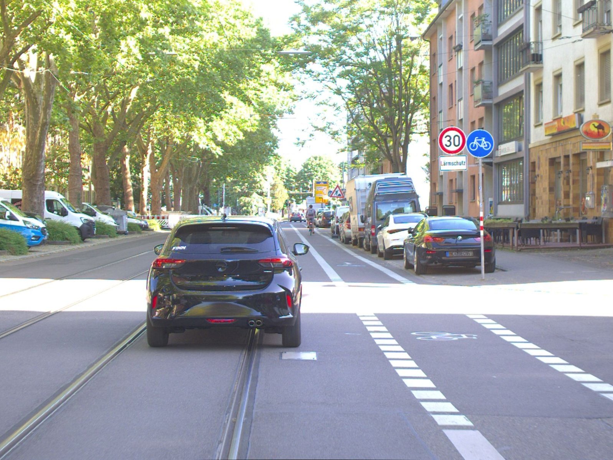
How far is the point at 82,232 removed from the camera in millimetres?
58019

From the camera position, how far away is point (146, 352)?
14.2 metres

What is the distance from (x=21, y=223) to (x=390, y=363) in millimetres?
36820

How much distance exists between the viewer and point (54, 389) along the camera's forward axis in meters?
11.2

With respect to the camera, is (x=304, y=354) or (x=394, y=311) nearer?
(x=304, y=354)

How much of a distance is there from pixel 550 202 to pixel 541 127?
3.74 meters

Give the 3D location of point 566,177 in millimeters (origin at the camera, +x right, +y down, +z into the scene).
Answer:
(10149, -2042, 51254)

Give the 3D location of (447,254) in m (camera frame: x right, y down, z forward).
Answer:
(3.25, 0.56, 30.21)

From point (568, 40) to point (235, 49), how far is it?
28.9 metres

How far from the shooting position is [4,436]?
899 cm

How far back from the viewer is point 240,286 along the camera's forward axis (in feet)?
44.5

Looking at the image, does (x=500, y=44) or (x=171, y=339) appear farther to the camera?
(x=500, y=44)

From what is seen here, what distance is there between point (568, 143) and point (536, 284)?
78.9ft

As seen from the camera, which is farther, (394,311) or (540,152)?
(540,152)

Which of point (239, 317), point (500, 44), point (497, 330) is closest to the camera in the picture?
point (239, 317)

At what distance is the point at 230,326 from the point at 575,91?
122 feet

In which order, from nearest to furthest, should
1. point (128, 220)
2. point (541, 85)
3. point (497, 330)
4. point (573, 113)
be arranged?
point (497, 330), point (573, 113), point (541, 85), point (128, 220)

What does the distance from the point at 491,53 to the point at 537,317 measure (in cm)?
5100

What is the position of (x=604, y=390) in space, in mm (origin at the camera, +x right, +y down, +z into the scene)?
(2663, 1427, 11762)

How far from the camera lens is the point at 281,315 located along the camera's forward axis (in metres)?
13.7

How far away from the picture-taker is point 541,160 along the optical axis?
5516cm

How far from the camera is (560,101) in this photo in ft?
169

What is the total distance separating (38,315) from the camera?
19.1 meters
